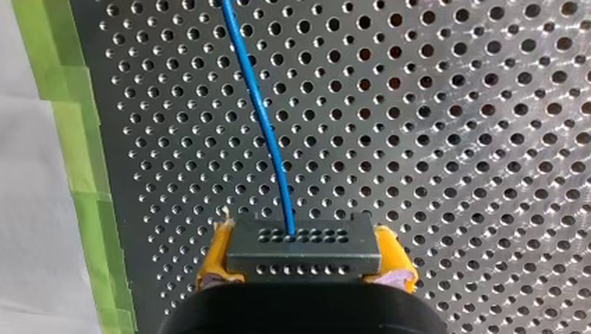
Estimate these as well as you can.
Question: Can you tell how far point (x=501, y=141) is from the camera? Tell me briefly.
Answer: Approximately 28.7 centimeters.

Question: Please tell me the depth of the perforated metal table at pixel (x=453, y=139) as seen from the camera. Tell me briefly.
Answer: Around 29.8 centimeters.

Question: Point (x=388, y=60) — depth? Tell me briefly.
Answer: About 28.2 centimeters from the camera.

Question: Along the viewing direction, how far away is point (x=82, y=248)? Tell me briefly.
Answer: Somewhere near 40.1 centimeters.

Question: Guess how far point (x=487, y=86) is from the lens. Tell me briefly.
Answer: Maybe 27.6 centimeters.

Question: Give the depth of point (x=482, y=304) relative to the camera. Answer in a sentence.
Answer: It's about 33.8 centimeters away.

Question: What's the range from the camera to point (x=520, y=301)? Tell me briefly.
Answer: 32.9 centimeters.

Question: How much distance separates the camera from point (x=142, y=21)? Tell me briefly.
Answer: Somewhere near 30.5 centimeters.

